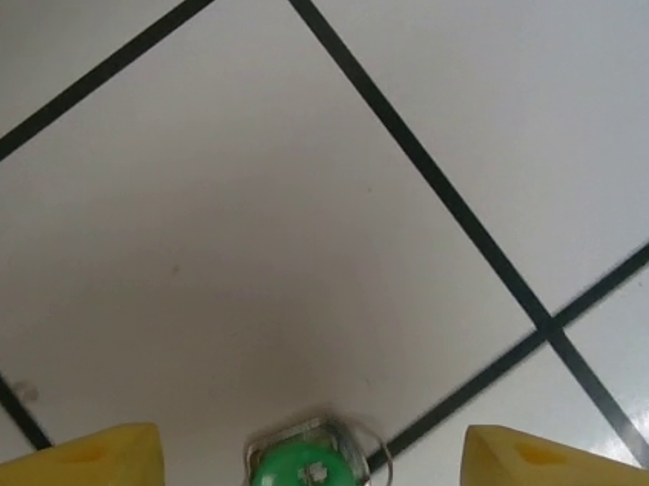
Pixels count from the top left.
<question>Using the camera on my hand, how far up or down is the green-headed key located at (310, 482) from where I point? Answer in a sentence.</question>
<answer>To bring the jaws onto the green-headed key located at (310, 482) vertically in the wrist view, the gripper should travel 1.2 inches down.</answer>
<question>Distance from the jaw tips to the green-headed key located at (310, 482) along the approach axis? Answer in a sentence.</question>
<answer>The axial distance from the jaws to the green-headed key located at (310, 482) is 0.8 inches.</answer>
